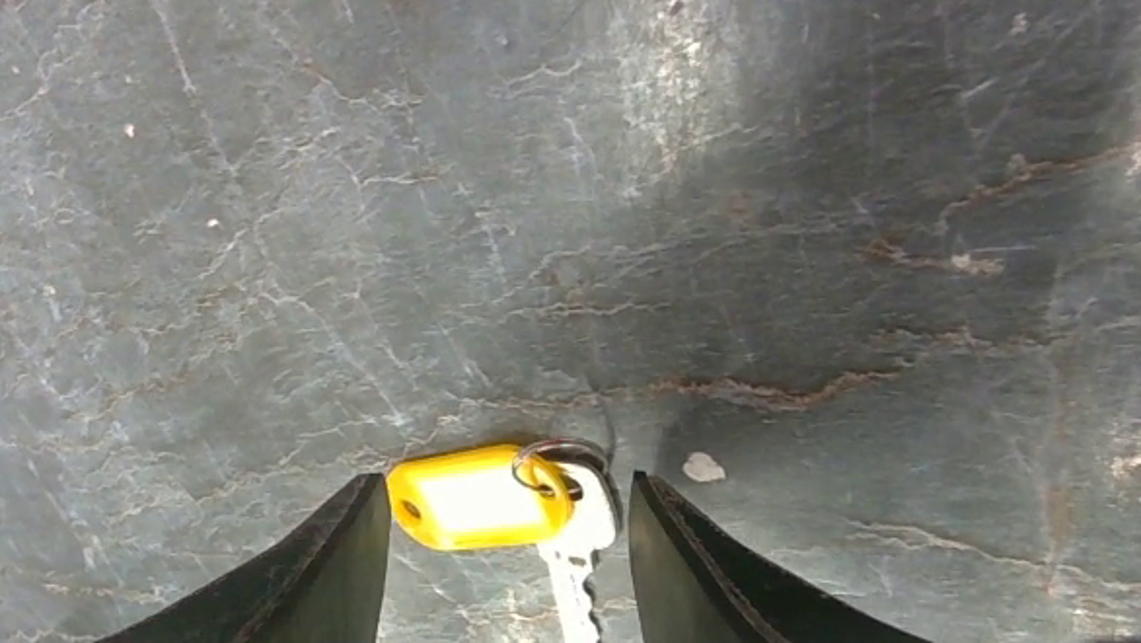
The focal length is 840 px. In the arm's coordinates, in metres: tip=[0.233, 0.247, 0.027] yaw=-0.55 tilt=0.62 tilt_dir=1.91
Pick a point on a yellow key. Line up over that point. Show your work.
Yellow key: at (462, 503)
Going straight down, the gripper lands at: (544, 456)
Error right in the image ≈ -0.018 m
Error up in the image ≈ -0.016 m
Image right, in the arm's axes = (cos(yaw), sin(yaw)) = (cos(-0.55), sin(-0.55)) = (0.853, -0.523)
Image up, in the arm's axes = (-sin(yaw), cos(yaw)) = (0.523, 0.853)
Move = error right × image right + error up × image up = -0.018 × (0.853, -0.523) + (-0.016) × (0.523, 0.853) = (-0.024, -0.004) m
Target = tip + move = (0.233, 0.247) + (-0.024, -0.004) = (0.209, 0.243) m
Length of the move = √((-0.024)² + (-0.004)²) = 0.024 m
Lined up before moving (within 0.02 m)? 0.024 ≥ 0.02, so no
